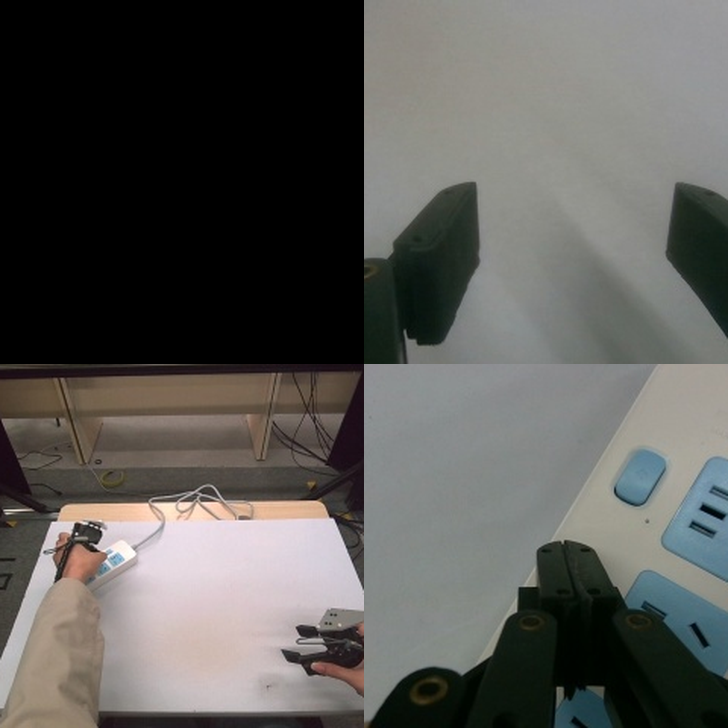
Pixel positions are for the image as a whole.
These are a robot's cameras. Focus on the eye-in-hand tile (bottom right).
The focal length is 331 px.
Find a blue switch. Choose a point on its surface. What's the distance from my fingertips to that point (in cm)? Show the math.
Where the fingertips would meet: at (565, 568), depth: about 11.4 cm
Blue switch: at (640, 478), depth: about 10.7 cm
Ahead = object depth - fingertip depth = 10.7 - 11.4 = -0.7 cm
Right of the fingertips: about 2.4 cm
Down from the fingertips: about -3.0 cm
Total distance = sqrt(ahead^2 + right^2 + down^2) = sqrt((-0.7)^2 + 2.4^2 + (-3.0)^2) = 3.9 cm
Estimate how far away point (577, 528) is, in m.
0.11
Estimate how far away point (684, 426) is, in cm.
10.8
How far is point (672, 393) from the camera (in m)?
0.11
